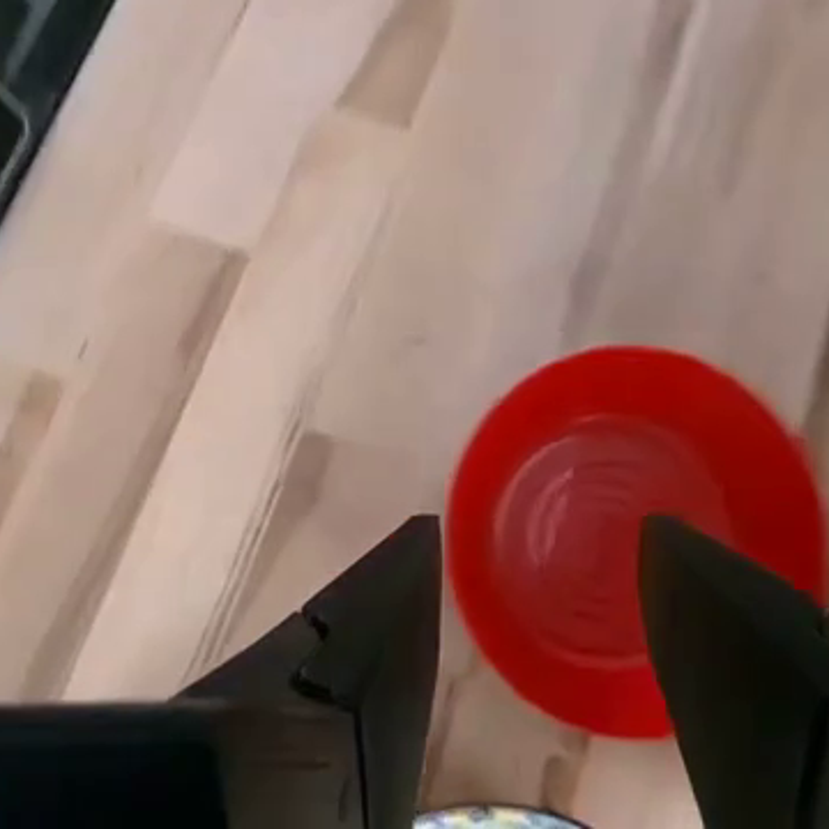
Need the left-right offset of the red bowl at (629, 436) wrt the fingertips.
right: 4.8 centimeters

Approach-axis distance from fingertips to the red bowl, please.
16.0 centimeters

